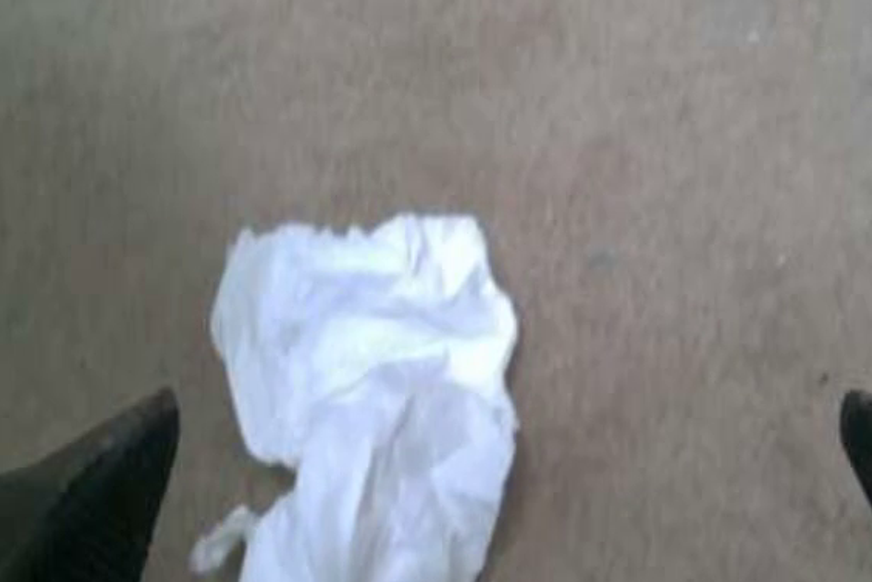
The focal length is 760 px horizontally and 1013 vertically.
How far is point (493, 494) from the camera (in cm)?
19.6
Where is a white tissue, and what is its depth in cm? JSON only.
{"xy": [362, 341], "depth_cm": 20.7}
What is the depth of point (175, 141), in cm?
23.4
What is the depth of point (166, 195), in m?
0.23
